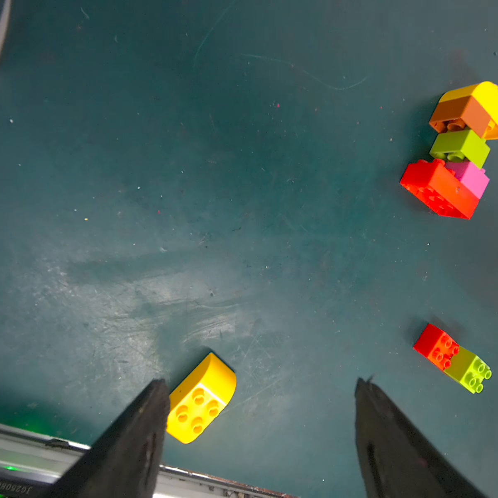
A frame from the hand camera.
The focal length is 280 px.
left/right distance from the fingertips to the lime green brick @ (457, 146) -> The lateral offset of the lime green brick @ (457, 146) from the gripper fingertips is 16 cm right.
left/right distance from the fingertips to the yellow round-topped brick @ (203, 393) -> The lateral offset of the yellow round-topped brick @ (203, 393) from the gripper fingertips is 5 cm left.
wrist camera vertical offset from the tool axis to the lime green brick @ (457, 146) -> Relative to where the jaws point in the wrist view, the lime green brick @ (457, 146) is 5 cm up.
For this image, determine the depth of the yellow round-topped brick @ (203, 393). -> The distance from the camera to the yellow round-topped brick @ (203, 393) is 21 cm.
What advance is still needed to bring the fingertips level with the lime green brick @ (457, 146)? -> The approach-axis offset between the TCP and the lime green brick @ (457, 146) is 18 cm.
